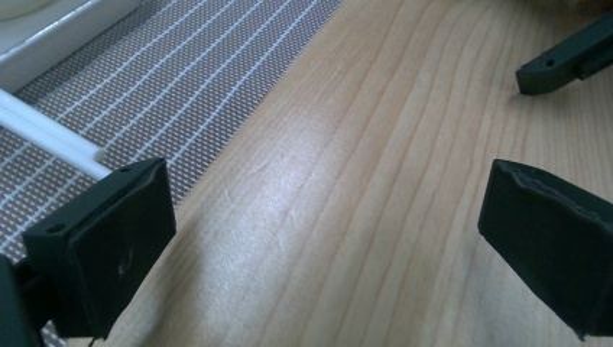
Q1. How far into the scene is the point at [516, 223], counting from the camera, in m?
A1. 0.076 m.

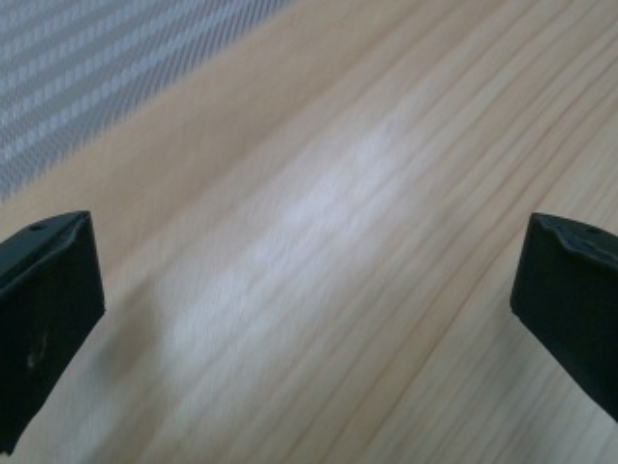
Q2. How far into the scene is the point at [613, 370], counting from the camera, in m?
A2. 0.071 m.

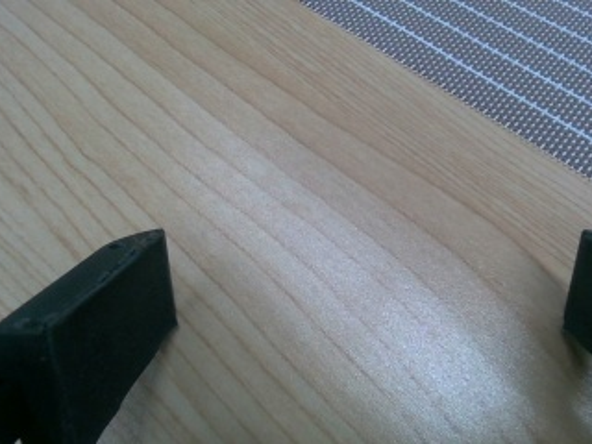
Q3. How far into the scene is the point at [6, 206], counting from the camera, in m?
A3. 0.117 m.

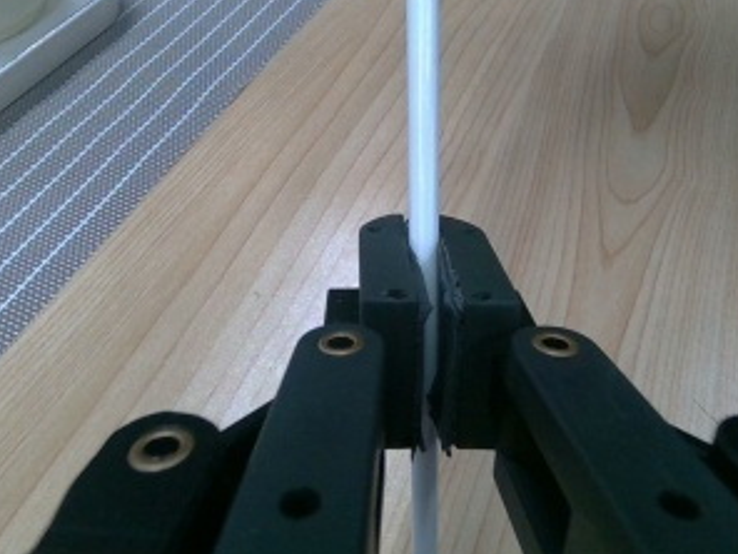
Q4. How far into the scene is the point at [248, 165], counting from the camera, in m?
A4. 0.217 m.

